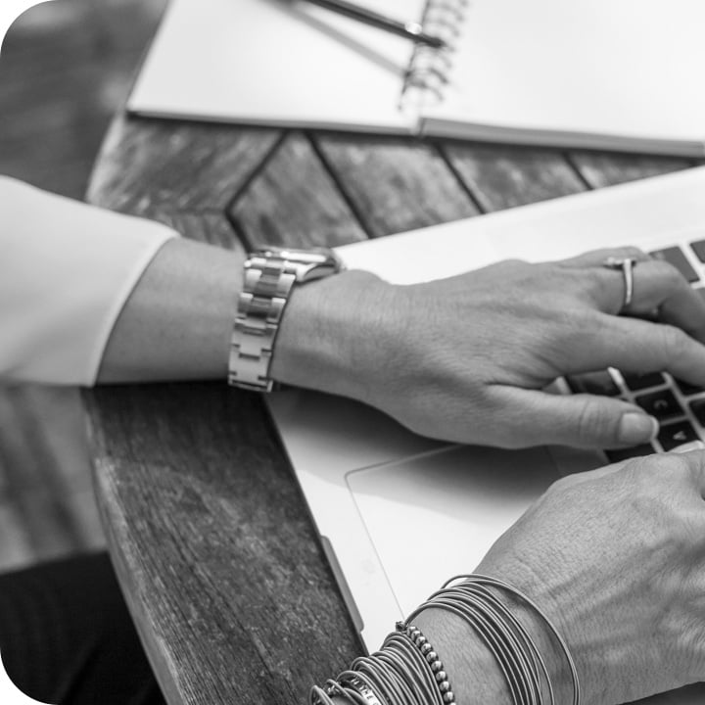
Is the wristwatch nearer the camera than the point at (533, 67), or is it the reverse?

wristwatch

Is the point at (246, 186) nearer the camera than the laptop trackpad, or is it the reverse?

laptop trackpad

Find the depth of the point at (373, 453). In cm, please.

63.8

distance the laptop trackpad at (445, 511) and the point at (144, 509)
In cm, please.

11.6

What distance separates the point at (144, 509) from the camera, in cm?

62.5

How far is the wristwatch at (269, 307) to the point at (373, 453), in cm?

7.2

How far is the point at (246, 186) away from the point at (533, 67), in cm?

14.4

